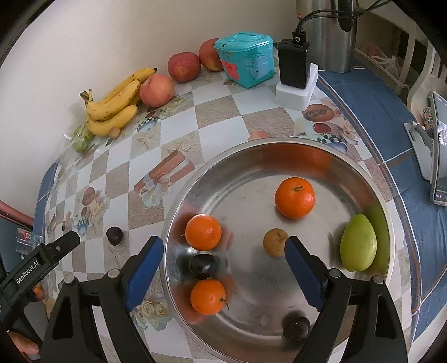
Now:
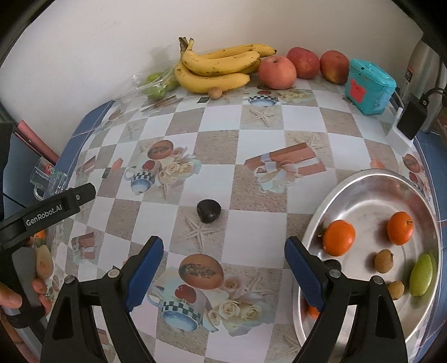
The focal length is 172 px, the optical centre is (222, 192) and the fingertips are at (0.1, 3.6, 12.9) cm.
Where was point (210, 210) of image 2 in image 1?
[114, 235]
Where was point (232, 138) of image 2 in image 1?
[125, 170]
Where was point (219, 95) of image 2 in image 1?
[117, 134]
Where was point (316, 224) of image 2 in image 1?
[170, 226]
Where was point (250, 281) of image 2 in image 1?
[152, 283]
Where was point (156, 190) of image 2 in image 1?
[90, 229]
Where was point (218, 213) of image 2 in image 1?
[121, 235]
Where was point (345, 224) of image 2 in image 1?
[200, 217]
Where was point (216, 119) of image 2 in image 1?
[116, 157]
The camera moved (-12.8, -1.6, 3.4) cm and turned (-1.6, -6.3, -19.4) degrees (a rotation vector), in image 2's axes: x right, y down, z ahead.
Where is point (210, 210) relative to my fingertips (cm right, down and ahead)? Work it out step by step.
In image 1: (114, 235)
Lens distortion: too large to triangulate
Estimated depth ≈ 18.2 cm
Right of the camera = (x - centre x) * depth / focal length = (210 - 222) * 18.2 / 172 = -1.3 cm
Down from the camera = (y - centre y) * depth / focal length = (210 - 192) * 18.2 / 172 = 1.9 cm
From the fingertips = (right, down, depth) - fingertips = (-1.3, 1.9, 18.2) - (0.1, 3.6, 12.9) = (-1.4, -1.7, 5.3) cm
Between the fingers? no
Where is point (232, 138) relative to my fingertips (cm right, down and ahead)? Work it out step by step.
In image 1: (125, 170)
Lens distortion: too large to triangulate
Estimated depth ≈ 23.9 cm
Right of the camera ≈ 1.4 cm
Down from the camera ≈ -7.8 cm
From the fingertips = (right, down, depth) - fingertips = (1.4, -7.8, 23.9) - (0.1, 3.6, 12.9) = (1.3, -11.4, 11.0) cm
Between the fingers? no
